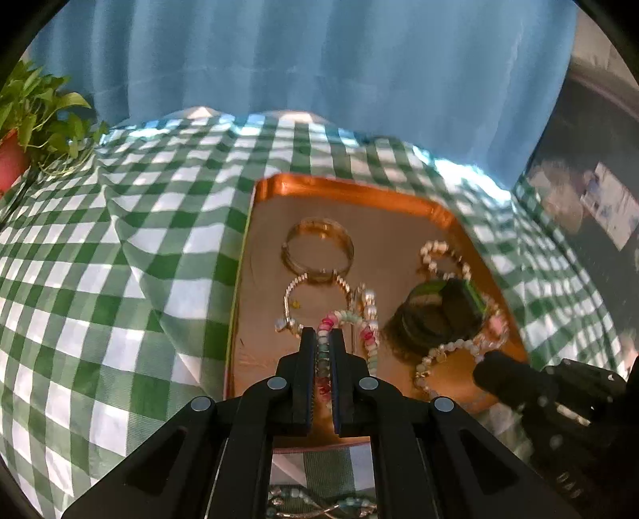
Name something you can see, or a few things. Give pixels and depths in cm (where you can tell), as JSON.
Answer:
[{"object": "blue curtain", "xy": [320, 60], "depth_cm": 32.2}, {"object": "copper tray", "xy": [352, 188], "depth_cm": 27.2}, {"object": "green checked cloth", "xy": [120, 260], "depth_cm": 16.1}, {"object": "gold bangle", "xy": [318, 252]}, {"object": "silver chain bracelet", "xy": [316, 298]}]

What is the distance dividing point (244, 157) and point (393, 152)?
0.833 feet

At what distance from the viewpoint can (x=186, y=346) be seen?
132 millimetres

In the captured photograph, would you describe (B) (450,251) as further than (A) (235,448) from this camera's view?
Yes

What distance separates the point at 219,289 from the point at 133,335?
73 millimetres

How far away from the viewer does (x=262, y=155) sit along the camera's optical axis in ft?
1.00

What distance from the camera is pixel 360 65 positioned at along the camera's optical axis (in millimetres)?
286

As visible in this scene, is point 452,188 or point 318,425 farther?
point 452,188

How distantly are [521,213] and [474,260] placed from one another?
0.38 meters

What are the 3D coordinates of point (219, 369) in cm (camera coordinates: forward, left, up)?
(13.0, 6.0, -5.9)

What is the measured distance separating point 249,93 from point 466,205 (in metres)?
0.41

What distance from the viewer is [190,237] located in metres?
0.19

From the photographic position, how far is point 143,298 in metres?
0.15

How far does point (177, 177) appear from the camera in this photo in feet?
0.80

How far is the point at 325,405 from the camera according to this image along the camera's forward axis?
0.13 m

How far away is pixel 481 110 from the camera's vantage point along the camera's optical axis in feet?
1.04

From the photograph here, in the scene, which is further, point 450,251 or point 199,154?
point 199,154

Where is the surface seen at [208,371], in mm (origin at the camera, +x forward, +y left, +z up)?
(127, 67, -60)
